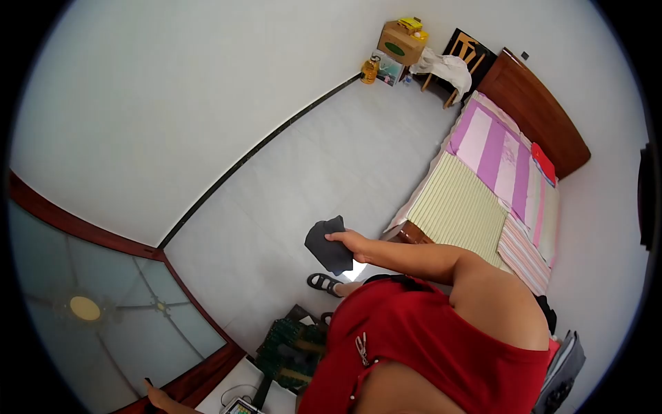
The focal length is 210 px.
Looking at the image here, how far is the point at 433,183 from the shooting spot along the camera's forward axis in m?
1.327

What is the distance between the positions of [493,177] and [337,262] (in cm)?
173.3

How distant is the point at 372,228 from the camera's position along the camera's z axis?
59.08 inches

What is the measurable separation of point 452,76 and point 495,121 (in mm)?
704

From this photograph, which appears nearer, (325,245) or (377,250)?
(377,250)

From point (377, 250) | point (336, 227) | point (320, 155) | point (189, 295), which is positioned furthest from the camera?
point (320, 155)

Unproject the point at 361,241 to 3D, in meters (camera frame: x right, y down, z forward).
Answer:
(0.068, 0.105, 0.479)

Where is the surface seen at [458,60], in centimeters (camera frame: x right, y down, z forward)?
(141.4, -151.2, 169.1)

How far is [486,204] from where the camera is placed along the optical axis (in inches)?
52.72

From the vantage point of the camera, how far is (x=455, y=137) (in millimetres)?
1558

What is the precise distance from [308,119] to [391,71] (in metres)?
1.143

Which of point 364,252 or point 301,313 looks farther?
point 301,313

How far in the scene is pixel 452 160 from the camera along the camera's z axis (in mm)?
1443

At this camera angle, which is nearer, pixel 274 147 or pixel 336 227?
pixel 336 227

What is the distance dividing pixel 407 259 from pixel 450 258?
0.093m

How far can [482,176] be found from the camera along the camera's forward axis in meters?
1.409

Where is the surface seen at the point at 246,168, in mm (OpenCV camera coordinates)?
(-668, -211, 1569)

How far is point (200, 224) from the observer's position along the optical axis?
1370mm

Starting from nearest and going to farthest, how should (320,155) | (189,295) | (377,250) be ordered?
(377,250) < (189,295) < (320,155)

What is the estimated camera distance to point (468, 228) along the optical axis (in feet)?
4.121

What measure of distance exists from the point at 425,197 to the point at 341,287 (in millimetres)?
776

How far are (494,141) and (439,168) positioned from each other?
3.087ft

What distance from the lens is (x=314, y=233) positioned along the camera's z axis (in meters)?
0.557
